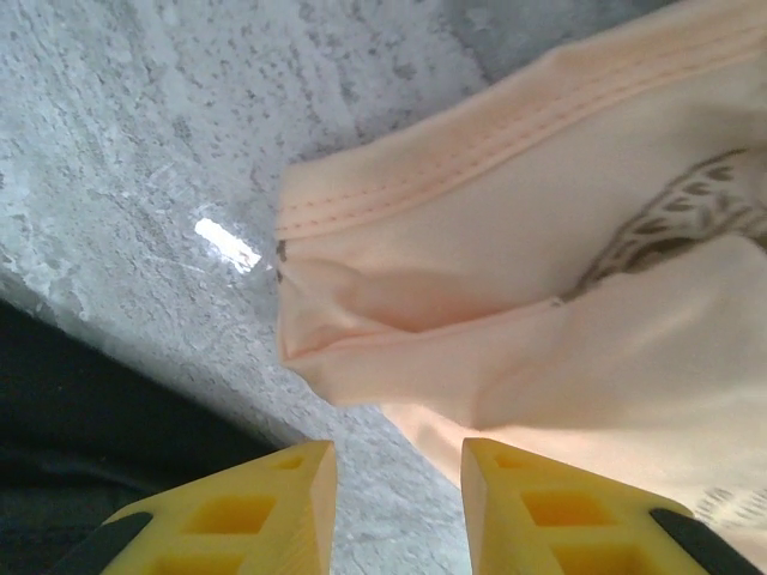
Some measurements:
(1) What's the fingertip-to-target distance if the target is the t-shirt at [481, 276]?
Solution: The t-shirt at [481, 276] is 4.1 centimeters away.
(2) left or right of the jaws: the plain black folded garment at [84, 431]
Solution: It's left for the plain black folded garment at [84, 431].
(3) How far in the gripper's pointing direction does the plain black folded garment at [84, 431] lie beyond the fingertips?
Solution: Roughly 0.8 centimeters ahead of the tips.
